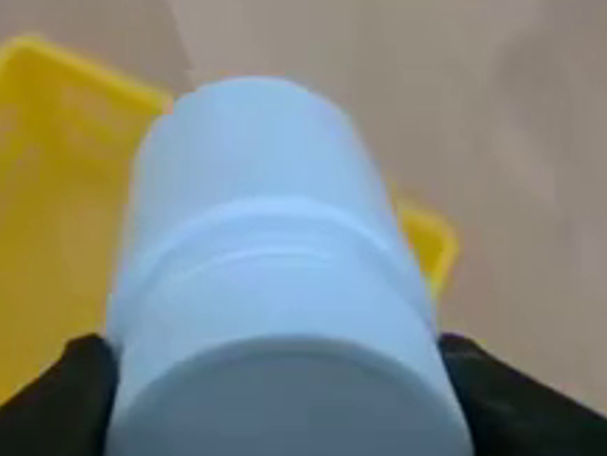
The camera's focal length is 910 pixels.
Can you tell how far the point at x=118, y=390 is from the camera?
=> 3.3 inches
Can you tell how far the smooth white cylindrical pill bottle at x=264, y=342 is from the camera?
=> 3.0 inches
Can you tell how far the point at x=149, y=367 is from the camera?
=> 3.1 inches
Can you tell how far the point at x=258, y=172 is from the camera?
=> 4.2 inches
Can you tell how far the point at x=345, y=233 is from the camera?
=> 3.8 inches
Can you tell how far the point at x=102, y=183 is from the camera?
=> 12.2 inches
